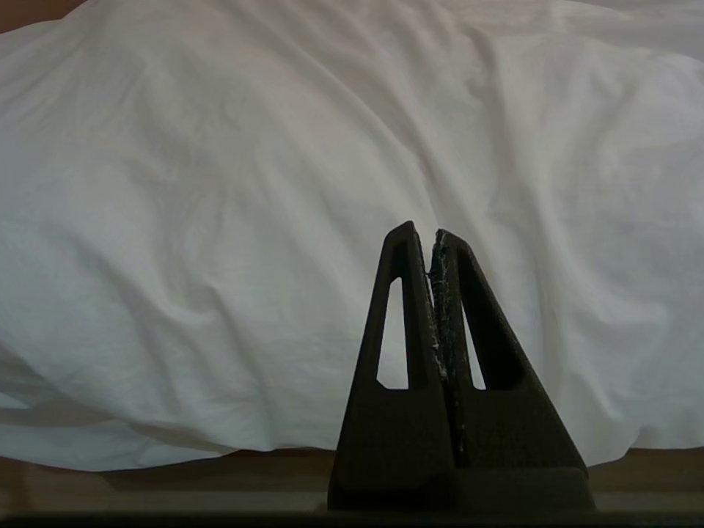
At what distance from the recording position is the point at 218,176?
393mm

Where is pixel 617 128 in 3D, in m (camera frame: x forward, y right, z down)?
(0.384, 0.225, -0.115)

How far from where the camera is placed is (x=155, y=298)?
14.92 inches

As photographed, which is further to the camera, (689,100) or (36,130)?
(36,130)

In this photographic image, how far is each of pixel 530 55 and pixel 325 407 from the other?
381 millimetres

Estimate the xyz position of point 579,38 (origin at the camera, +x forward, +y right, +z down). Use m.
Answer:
(0.469, 0.234, -0.232)

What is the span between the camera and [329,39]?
0.579 meters

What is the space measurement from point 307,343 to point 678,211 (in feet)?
0.952

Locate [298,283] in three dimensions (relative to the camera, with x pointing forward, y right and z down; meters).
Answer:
(0.353, -0.038, 0.014)

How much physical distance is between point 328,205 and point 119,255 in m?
0.171

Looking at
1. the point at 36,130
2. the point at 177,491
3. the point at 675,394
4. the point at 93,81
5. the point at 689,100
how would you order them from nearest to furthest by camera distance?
the point at 675,394
the point at 689,100
the point at 36,130
the point at 93,81
the point at 177,491

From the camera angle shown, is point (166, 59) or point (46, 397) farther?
point (166, 59)

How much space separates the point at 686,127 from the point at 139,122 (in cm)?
48.6

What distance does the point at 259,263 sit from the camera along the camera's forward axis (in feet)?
1.185

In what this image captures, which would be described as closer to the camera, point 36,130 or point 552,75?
point 552,75

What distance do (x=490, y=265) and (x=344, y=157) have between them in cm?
14.9

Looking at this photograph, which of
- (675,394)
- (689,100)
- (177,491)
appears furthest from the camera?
(177,491)

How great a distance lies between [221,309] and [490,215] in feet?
0.712

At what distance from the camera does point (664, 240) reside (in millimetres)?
326

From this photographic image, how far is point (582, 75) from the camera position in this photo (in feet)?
1.401

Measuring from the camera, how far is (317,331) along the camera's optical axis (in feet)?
1.140

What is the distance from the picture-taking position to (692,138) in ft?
1.197

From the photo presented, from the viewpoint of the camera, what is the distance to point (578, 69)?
43.2 centimetres
